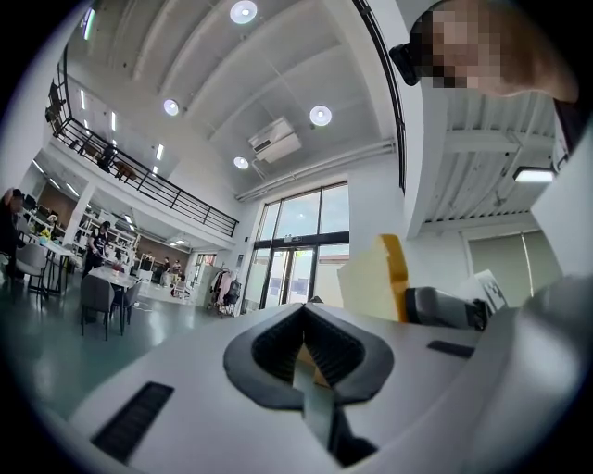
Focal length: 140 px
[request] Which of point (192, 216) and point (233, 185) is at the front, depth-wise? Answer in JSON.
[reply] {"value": "point (192, 216)"}
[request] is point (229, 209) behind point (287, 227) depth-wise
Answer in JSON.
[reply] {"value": true}
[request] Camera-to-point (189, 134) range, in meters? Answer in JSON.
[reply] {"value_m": 3.98}
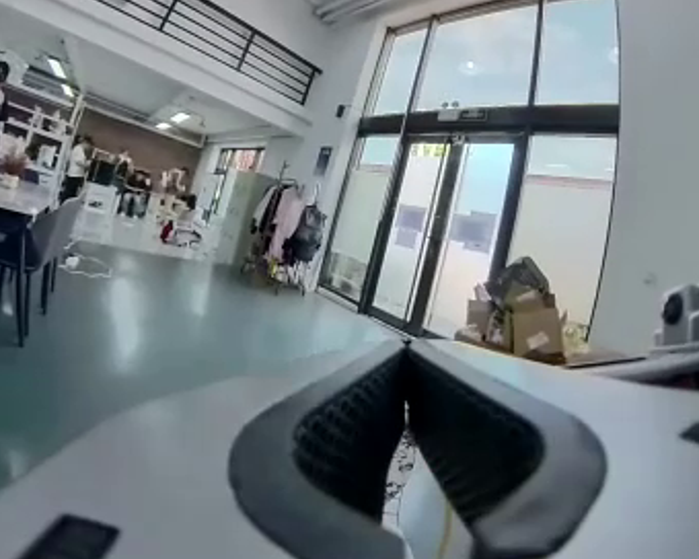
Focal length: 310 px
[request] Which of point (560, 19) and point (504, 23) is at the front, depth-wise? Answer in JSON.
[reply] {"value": "point (560, 19)"}
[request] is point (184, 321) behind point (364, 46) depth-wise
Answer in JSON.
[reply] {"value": false}
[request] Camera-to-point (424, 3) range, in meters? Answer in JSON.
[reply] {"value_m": 3.16}
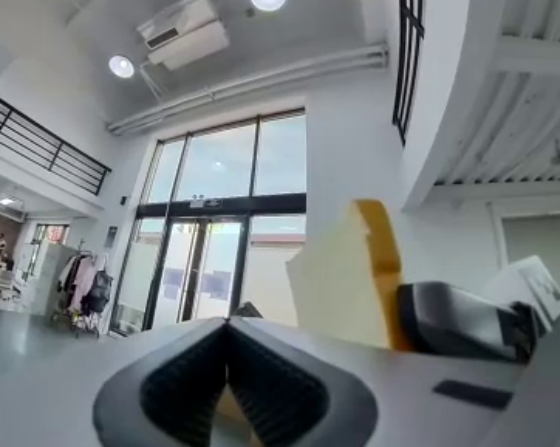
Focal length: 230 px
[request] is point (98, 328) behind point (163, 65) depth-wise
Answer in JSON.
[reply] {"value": false}
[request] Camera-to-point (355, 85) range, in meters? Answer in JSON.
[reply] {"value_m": 3.61}
